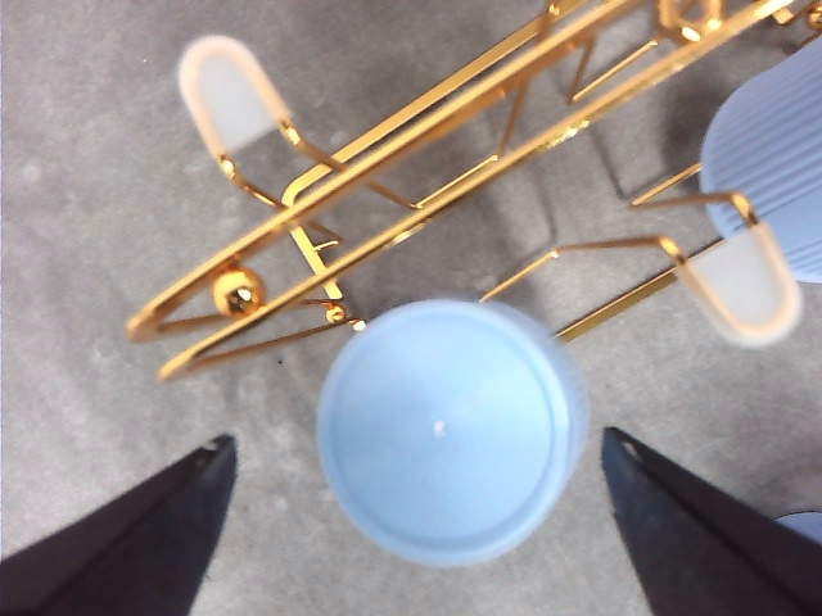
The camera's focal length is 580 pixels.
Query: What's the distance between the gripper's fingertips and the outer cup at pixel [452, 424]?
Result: 1.0 centimeters
